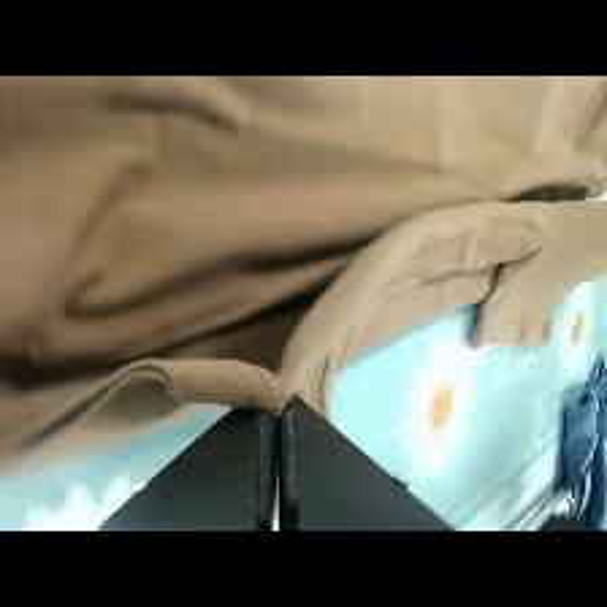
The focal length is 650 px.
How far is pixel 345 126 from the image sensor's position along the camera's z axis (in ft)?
1.187

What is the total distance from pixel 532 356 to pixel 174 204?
0.466 m

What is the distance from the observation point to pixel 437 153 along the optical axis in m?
0.436

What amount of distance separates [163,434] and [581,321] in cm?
58.6

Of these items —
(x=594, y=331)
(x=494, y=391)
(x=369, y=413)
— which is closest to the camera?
(x=369, y=413)

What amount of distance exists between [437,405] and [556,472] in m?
0.331

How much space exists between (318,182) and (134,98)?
0.120 metres

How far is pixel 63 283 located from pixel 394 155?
0.751 feet

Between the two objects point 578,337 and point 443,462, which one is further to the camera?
point 578,337

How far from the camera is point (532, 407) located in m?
0.662

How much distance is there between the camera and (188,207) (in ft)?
0.962

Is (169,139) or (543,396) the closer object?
(169,139)

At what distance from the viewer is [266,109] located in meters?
0.317

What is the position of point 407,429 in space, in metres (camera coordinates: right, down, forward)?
(0.092, 0.085, 0.480)

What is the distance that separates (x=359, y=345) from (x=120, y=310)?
179 mm

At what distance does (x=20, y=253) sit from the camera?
0.240 metres

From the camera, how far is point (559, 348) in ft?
2.287

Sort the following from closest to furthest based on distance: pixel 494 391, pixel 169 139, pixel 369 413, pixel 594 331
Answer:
pixel 169 139, pixel 369 413, pixel 494 391, pixel 594 331

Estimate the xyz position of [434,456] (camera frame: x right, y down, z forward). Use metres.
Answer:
(0.121, 0.113, 0.518)

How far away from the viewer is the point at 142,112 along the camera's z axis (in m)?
0.270

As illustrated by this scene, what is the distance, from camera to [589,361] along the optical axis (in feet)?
2.579

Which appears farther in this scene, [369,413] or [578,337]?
[578,337]

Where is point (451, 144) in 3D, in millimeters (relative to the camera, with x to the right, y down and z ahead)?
(116, -117, 448)
